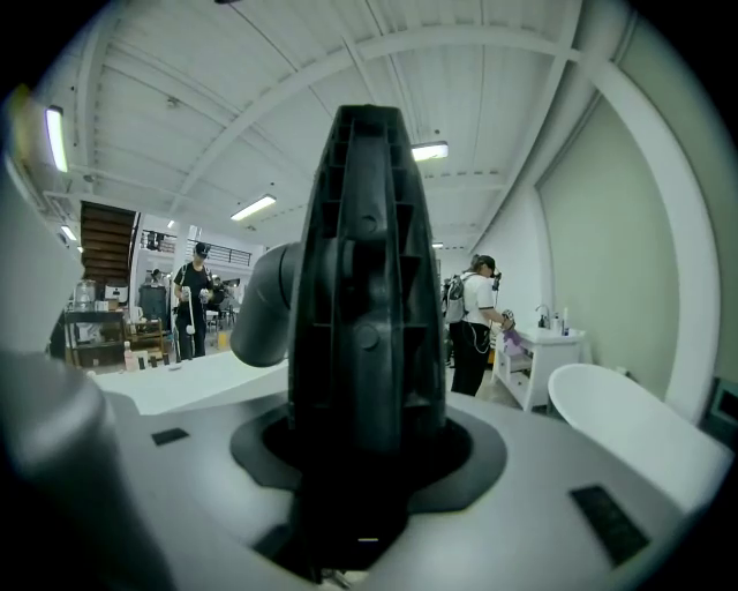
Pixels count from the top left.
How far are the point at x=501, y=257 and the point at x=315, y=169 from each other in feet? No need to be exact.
11 feet
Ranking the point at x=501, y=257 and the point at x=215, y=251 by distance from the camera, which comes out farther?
the point at x=215, y=251
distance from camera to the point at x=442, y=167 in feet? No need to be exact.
7 feet
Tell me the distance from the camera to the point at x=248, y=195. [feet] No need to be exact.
8 feet
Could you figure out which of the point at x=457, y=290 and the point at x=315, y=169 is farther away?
the point at x=315, y=169
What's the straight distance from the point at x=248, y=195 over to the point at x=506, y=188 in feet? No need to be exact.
14 feet
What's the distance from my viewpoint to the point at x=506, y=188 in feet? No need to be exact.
6 feet
